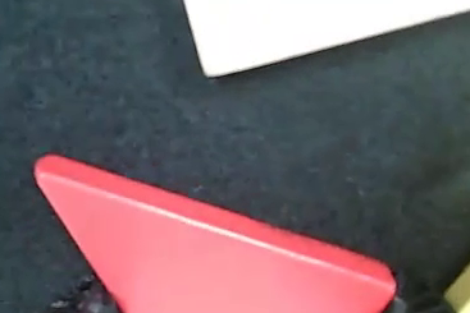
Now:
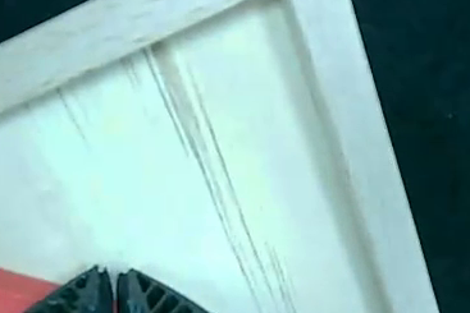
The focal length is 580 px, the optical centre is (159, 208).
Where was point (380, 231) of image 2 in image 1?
out of view
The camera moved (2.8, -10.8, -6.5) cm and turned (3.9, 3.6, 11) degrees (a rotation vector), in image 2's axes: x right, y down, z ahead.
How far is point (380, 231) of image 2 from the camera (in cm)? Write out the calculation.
Match in image 1: out of view, so can't triangulate
Estimated depth: about 13.9 cm
